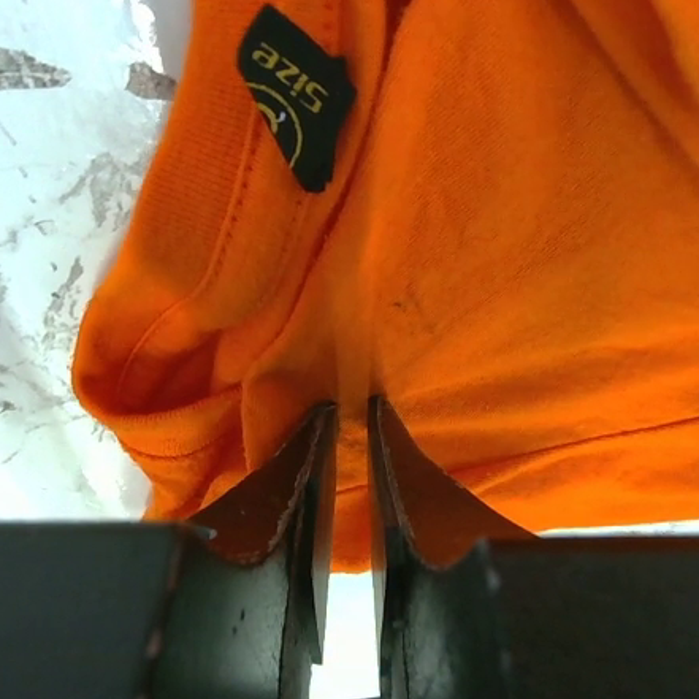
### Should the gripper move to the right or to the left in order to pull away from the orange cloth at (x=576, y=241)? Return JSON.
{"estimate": "left"}

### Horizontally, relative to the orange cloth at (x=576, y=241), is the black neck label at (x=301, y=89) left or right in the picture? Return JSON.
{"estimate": "left"}

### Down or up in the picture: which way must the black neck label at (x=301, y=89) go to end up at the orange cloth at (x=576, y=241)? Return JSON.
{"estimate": "down"}

